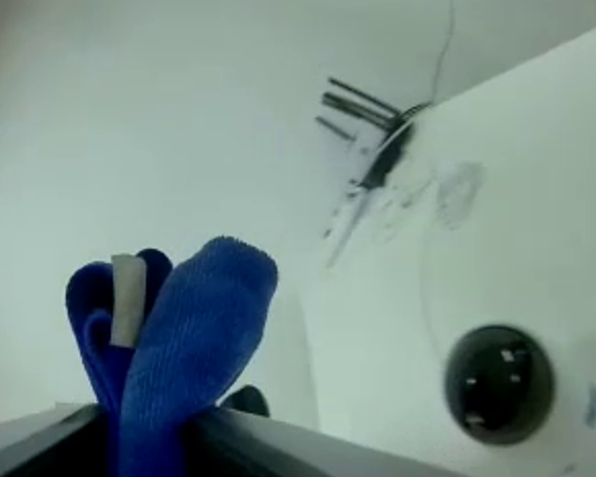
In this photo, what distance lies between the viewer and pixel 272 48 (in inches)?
38.31

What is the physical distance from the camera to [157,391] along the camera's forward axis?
0.083m

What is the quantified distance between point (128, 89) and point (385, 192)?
2.873ft

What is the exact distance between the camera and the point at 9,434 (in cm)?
4.8

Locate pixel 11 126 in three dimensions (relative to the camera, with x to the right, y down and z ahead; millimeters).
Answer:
(-1111, -514, 878)

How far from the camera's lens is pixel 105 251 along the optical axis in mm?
990

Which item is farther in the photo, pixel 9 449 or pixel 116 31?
pixel 116 31

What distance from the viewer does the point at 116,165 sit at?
0.955 m

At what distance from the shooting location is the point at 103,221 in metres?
0.973

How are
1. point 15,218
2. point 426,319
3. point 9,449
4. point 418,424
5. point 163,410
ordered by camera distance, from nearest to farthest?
point 9,449, point 163,410, point 418,424, point 426,319, point 15,218

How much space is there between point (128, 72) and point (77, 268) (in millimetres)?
776

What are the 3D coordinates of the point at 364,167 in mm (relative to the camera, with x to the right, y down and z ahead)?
(166, -170, 818)

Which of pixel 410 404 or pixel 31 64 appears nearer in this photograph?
pixel 410 404

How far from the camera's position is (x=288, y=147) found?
1014 mm

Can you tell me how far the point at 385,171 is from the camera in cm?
80.0

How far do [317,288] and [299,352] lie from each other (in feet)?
0.985

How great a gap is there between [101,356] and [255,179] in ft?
3.150

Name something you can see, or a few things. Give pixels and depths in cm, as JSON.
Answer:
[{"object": "strip", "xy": [163, 416], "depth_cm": 8.2}]
